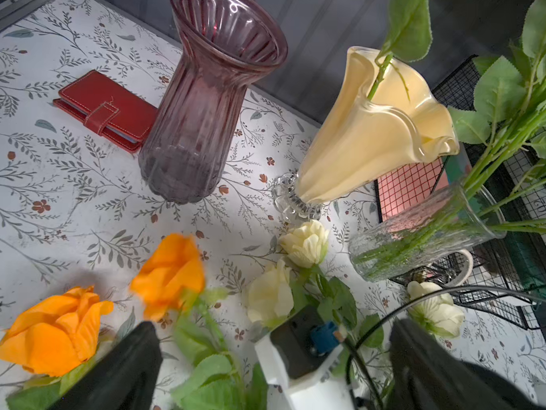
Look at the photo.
1. On which side of the purple vase near [234, 42] do the gripper's jaws appear in the photo, left or right?
right
2. For lining up with the white rose near [306, 245], which lateral direction is correct for the gripper?
right
3. quick one: in the image, would the white rose near [306, 245] go down or up to get to the purple vase near [234, 42]?
up
